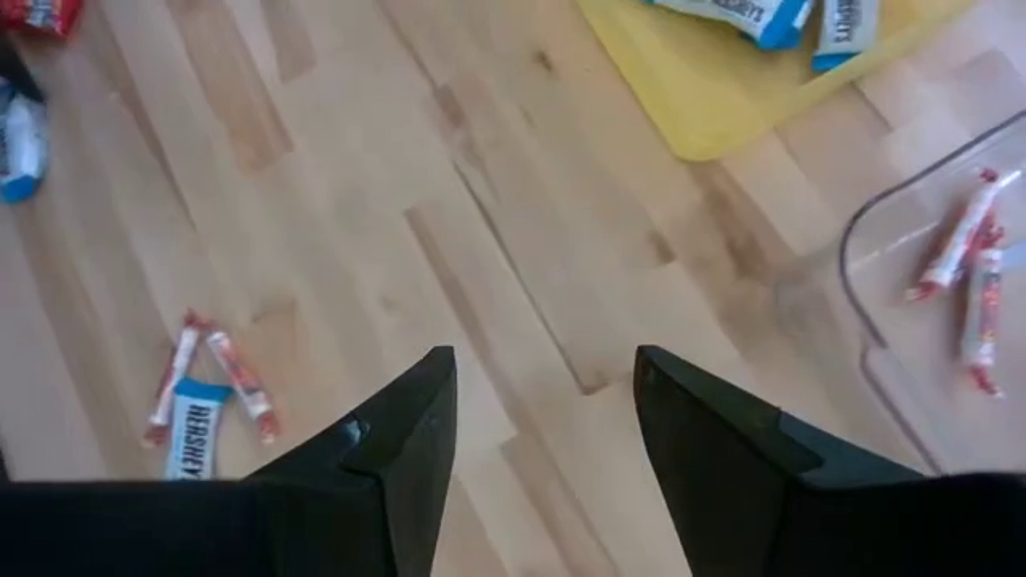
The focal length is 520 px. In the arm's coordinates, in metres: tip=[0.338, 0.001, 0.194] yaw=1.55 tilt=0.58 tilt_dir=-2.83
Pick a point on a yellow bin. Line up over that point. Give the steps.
Yellow bin: at (717, 88)
Where the gripper would land: (599, 378)
Error right in the picture ~ 0.075 m
Error up in the picture ~ 0.173 m
Picture right, in the arm's axes = (cos(yaw), sin(yaw)) = (cos(1.55), sin(1.55)) = (0.021, 1.000)
Picture up, in the arm's axes = (-sin(yaw), cos(yaw)) = (-1.000, 0.021)
Move = error right * picture right + error up * picture up = 0.075 * (0.021, 1.000) + 0.173 * (-1.000, 0.021) = (-0.171, 0.079) m
Target = tip + move = (0.338, 0.001) + (-0.171, 0.079) = (0.167, 0.080) m
Distance to move = sqrt((-0.171)**2 + 0.079**2) = 0.188 m
Lined up before moving (within 0.02 m)? 0.188 >= 0.02, so no
